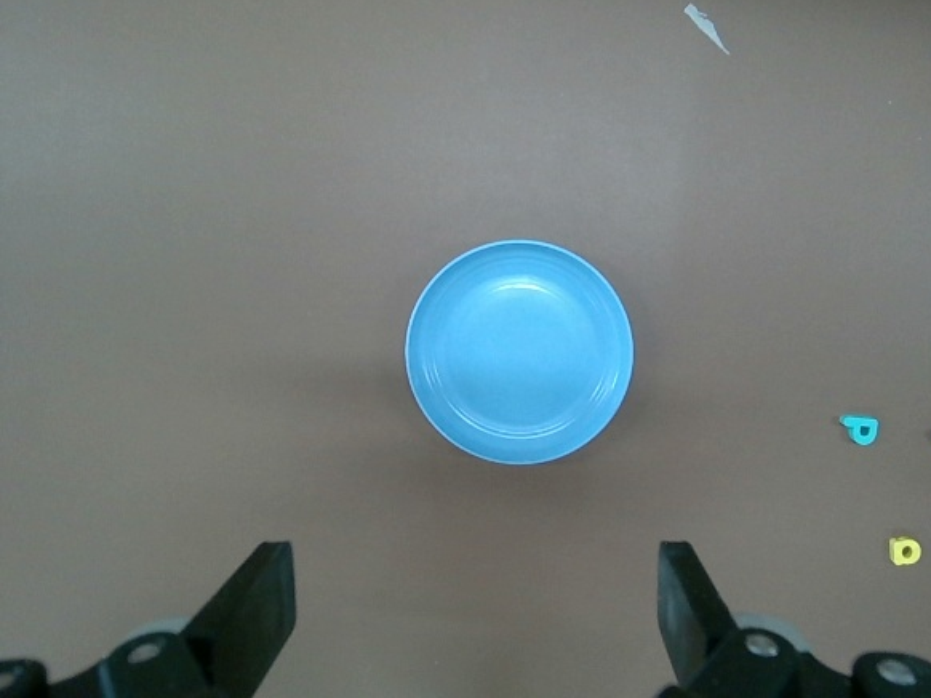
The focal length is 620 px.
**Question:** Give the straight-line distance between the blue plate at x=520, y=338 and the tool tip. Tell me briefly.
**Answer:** The distance separating the blue plate at x=520, y=338 from the fingertips is 16in.

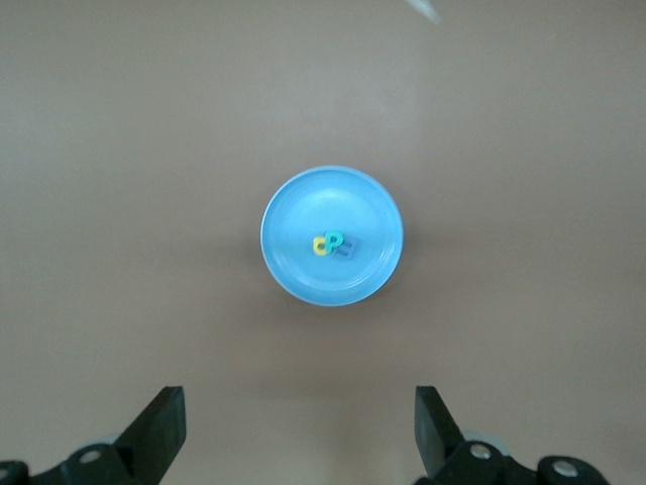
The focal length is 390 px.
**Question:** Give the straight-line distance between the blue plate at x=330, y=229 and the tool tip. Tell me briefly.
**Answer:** The distance separating the blue plate at x=330, y=229 from the fingertips is 16in.

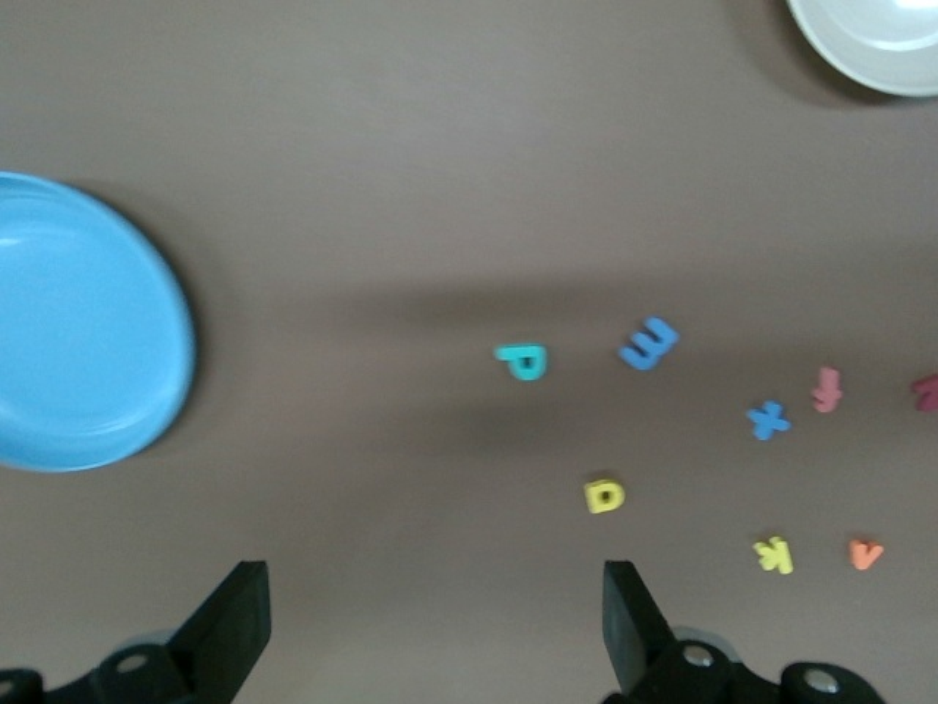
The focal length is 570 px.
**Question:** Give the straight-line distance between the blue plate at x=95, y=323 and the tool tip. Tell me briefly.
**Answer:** The distance separating the blue plate at x=95, y=323 from the fingertips is 13in.

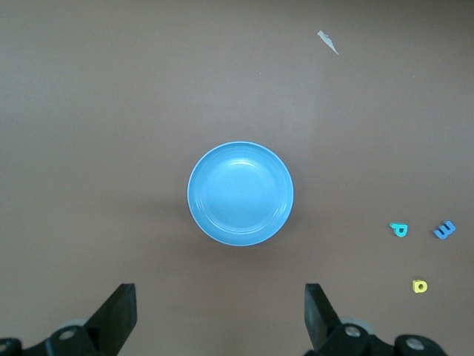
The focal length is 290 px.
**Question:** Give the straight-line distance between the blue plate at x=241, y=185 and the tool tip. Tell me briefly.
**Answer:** The distance separating the blue plate at x=241, y=185 from the fingertips is 15in.

